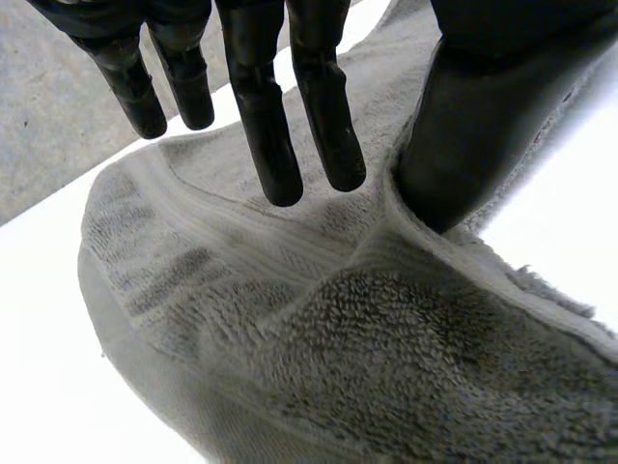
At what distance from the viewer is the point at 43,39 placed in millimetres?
544

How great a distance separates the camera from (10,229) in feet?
1.70

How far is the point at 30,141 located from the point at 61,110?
6.4 centimetres

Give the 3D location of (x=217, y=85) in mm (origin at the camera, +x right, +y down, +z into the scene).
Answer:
(-174, -282, 712)

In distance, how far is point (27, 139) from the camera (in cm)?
55.9

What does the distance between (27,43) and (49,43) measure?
2.7 centimetres

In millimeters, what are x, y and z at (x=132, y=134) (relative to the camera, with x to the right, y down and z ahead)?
(-302, -171, 643)

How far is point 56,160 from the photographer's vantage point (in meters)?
0.59

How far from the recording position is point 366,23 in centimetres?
68.0

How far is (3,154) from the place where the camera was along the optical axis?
0.55 metres

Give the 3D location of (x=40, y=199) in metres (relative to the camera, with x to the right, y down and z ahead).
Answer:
(-0.419, -0.055, 0.583)

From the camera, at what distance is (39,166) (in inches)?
22.62

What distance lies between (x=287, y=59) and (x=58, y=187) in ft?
1.45

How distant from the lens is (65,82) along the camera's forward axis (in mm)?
570

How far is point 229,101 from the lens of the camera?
60.5 centimetres

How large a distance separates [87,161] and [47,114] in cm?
8.4
